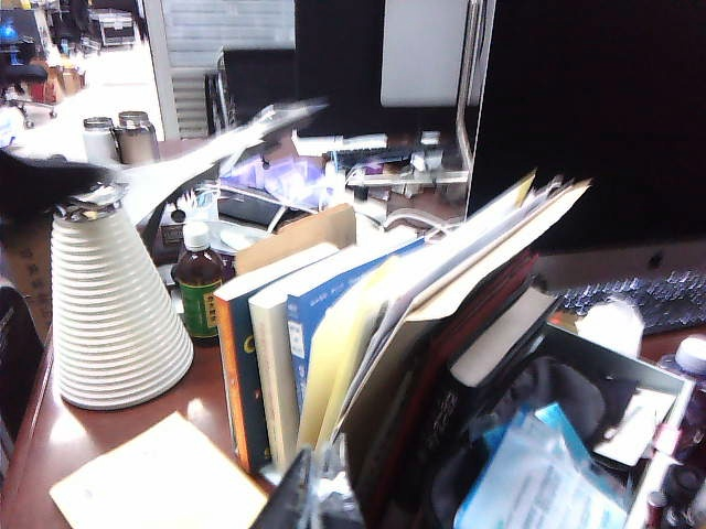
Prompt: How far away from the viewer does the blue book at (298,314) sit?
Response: About 16.4 in

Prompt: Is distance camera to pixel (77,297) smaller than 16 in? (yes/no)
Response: No

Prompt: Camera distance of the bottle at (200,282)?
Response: About 26.1 in

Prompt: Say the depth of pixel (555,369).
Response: About 16.3 in

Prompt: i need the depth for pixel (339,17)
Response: About 37.8 in

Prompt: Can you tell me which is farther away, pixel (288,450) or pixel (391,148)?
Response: Pixel (391,148)

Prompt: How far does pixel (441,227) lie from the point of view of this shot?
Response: About 41.6 in

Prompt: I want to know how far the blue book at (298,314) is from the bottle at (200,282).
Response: About 11.6 in

